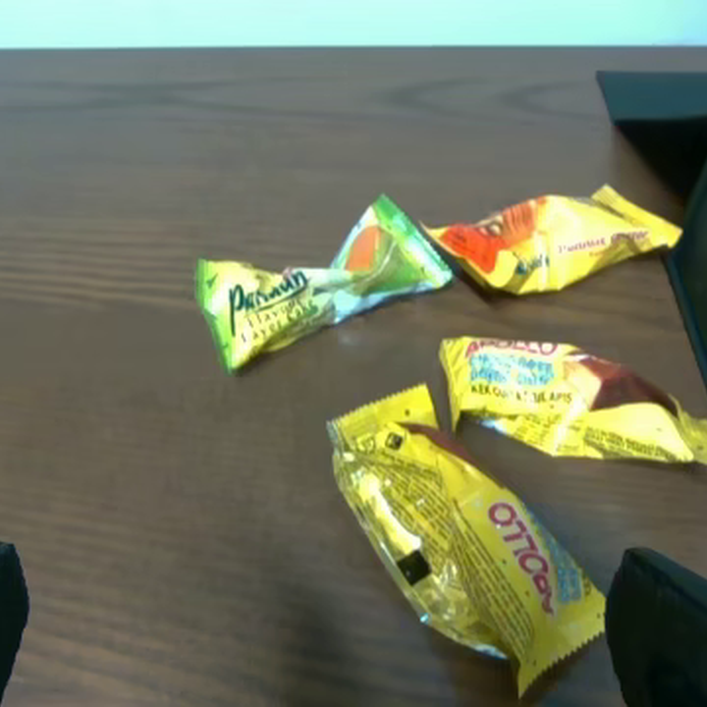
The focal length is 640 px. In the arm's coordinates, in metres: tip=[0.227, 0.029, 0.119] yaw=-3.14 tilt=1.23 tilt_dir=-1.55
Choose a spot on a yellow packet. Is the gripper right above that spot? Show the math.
Yellow packet: pixel (464, 550)
Where the gripper would land: below the image
Gap right in the image ≈ 0.046 m
Gap up in the image ≈ 0.057 m
Image right, in the arm's axes = (cos(yaw), sin(yaw)) = (cos(-3.14), sin(-3.14)) = (-1.000, -0.002)
Image up, in the arm's axes = (-sin(yaw), cos(yaw)) = (0.002, -1.000)
Move = gap right × image right + gap up × image up = 0.046 × (-1.000, -0.002) + 0.057 × (0.002, -1.000) = (-0.046, -0.057) m
Target = tip + move = (0.227, 0.029) + (-0.046, -0.057) = (0.181, -0.028) m
Distance to move = √((-0.046)² + (-0.057)²) = 0.073 m
Lined up (within 0.02 m)? 0.073 ≥ 0.02, so no
